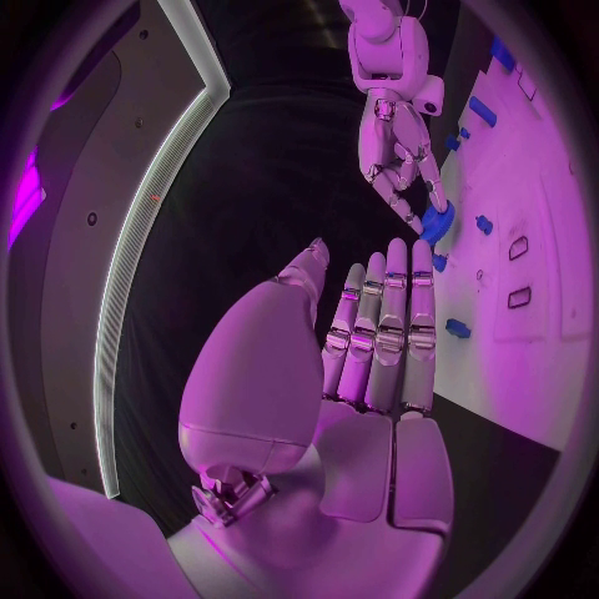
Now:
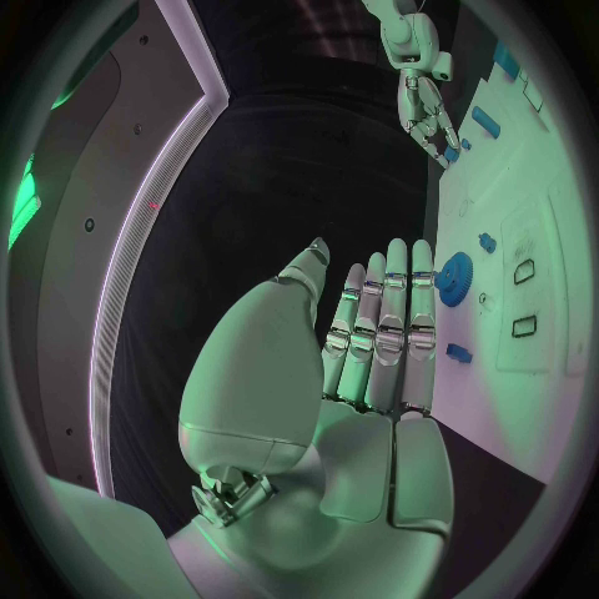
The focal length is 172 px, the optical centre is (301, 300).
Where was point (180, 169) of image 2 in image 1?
[181, 162]
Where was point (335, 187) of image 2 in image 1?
[336, 177]
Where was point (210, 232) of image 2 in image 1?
[213, 223]
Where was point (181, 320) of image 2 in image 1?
[185, 310]
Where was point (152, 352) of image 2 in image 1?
[157, 343]
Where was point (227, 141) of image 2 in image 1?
[229, 133]
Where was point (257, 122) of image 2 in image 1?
[259, 114]
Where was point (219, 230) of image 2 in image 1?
[222, 220]
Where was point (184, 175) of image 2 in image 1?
[185, 168]
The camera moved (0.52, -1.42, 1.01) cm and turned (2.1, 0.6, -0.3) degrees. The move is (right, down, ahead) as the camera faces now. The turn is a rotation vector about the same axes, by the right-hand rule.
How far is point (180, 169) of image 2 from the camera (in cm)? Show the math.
Match in image 1: (181, 162)
Lens distortion: too large to triangulate
Estimated depth ~ 90.2 cm
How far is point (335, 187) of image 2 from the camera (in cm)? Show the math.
Match in image 1: (336, 177)
Lens distortion: too large to triangulate
Estimated depth ~ 63.1 cm
